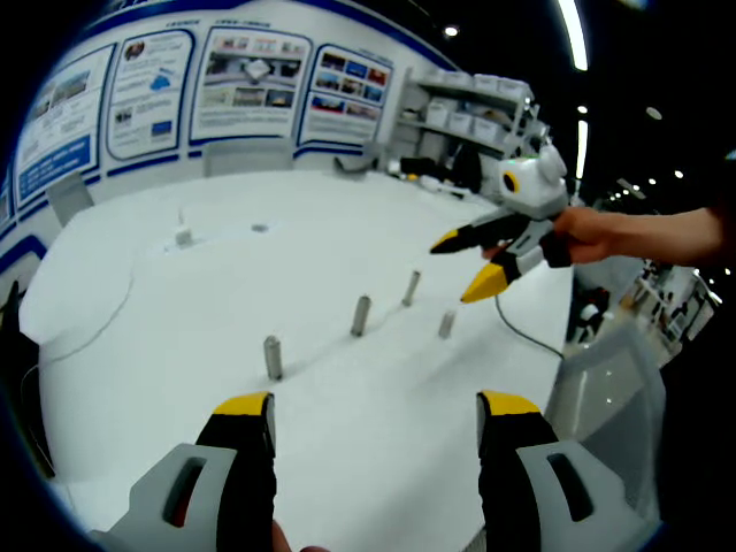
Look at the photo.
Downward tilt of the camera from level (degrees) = 33
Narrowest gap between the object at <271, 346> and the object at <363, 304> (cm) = 10
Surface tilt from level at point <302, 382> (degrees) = 0
